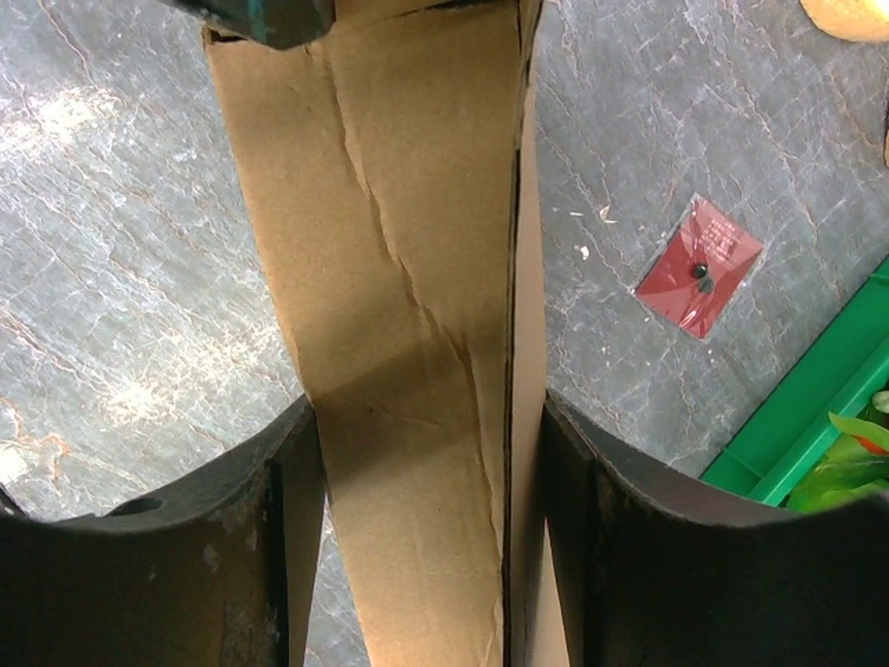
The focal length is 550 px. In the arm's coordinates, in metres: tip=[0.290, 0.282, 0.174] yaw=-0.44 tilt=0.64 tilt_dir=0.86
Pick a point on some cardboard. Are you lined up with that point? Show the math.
Cardboard: pixel (381, 135)
Going straight down, the gripper lands at: (433, 400)
Error right in the image ≈ -0.014 m
Error up in the image ≈ 0.067 m
Image right, in the arm's axes = (cos(yaw), sin(yaw)) = (cos(-0.44), sin(-0.44)) = (0.905, -0.426)
Image up, in the arm's axes = (-sin(yaw), cos(yaw)) = (0.426, 0.905)
Move = error right * image right + error up * image up = -0.014 * (0.905, -0.426) + 0.067 * (0.426, 0.905) = (0.016, 0.067) m
Target = tip + move = (0.290, 0.282) + (0.016, 0.067) = (0.306, 0.349) m
Distance to move = sqrt(0.016^2 + 0.067^2) = 0.069 m
Lined up (within 0.02 m)? 0.069 >= 0.02, so no
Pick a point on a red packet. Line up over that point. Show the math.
Red packet: pixel (692, 281)
Going straight down, the gripper lands at: (433, 400)
Error right in the image ≈ 0.190 m
Error up in the image ≈ 0.000 m
Image right, in the arm's axes = (cos(yaw), sin(yaw)) = (cos(-0.44), sin(-0.44)) = (0.905, -0.426)
Image up, in the arm's axes = (-sin(yaw), cos(yaw)) = (0.426, 0.905)
Move = error right * image right + error up * image up = 0.190 * (0.905, -0.426) + 0.000 * (0.426, 0.905) = (0.172, -0.081) m
Target = tip + move = (0.290, 0.282) + (0.172, -0.081) = (0.462, 0.201) m
Distance to move = sqrt(0.172^2 + (-0.081)^2) = 0.190 m
Lined up already (within 0.02 m)? 0.190 >= 0.02, so no
